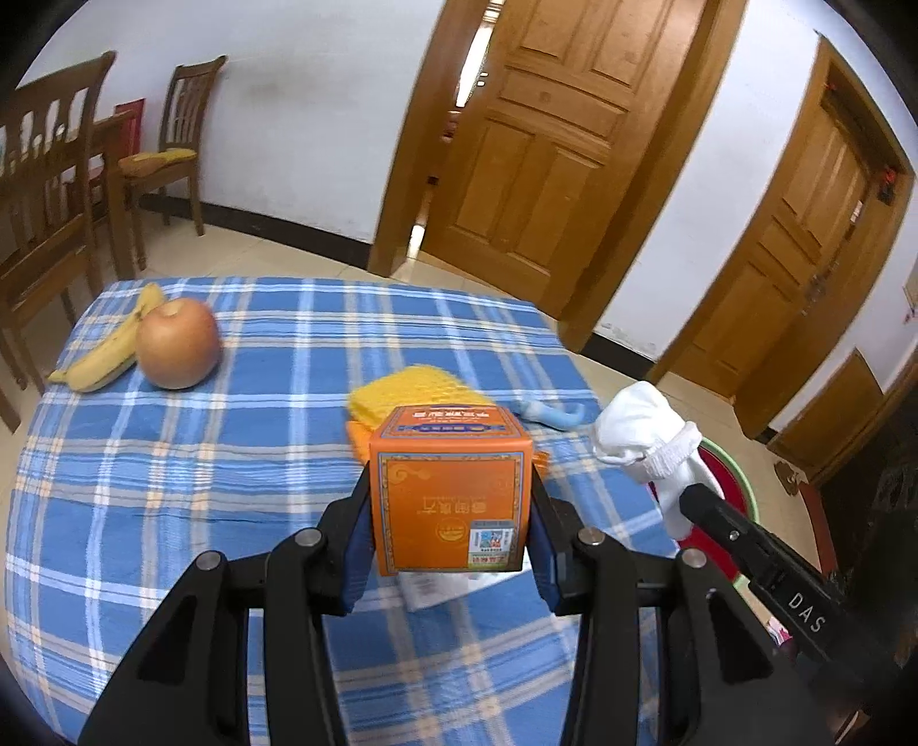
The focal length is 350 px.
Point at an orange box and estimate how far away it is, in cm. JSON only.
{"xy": [449, 488], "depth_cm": 9.0}
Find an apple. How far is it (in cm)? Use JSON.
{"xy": [178, 345], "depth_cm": 18.7}
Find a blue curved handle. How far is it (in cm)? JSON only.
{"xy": [554, 415], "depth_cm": 30.5}
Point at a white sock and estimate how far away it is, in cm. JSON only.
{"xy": [649, 454], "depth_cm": 15.2}
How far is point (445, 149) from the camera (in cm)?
139.8
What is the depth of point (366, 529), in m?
0.090
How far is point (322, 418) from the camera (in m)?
0.247
